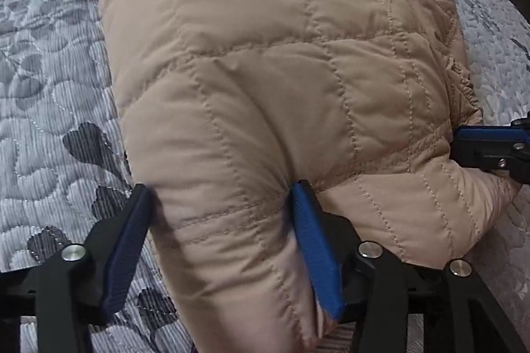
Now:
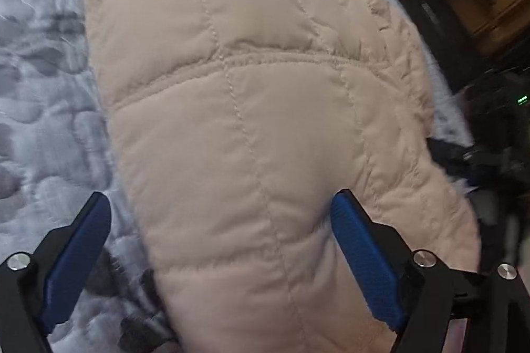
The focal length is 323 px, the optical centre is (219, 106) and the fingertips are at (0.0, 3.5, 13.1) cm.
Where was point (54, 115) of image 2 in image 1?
[75, 45]
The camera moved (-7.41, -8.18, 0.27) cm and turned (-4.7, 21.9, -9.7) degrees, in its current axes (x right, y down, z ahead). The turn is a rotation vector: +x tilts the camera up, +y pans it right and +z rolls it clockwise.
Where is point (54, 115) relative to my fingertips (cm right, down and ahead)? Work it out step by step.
In image 1: (75, 45)
Lens distortion: too large to triangulate
Estimated depth: about 14.4 cm
Right of the camera: about -8.1 cm
Down from the camera: about 0.4 cm
From the fingertips = (right, down, depth) - fingertips = (-8.1, 0.4, 14.4) - (0.0, 3.5, 13.1) = (-8.1, -3.1, 1.3) cm
Between the fingers? no
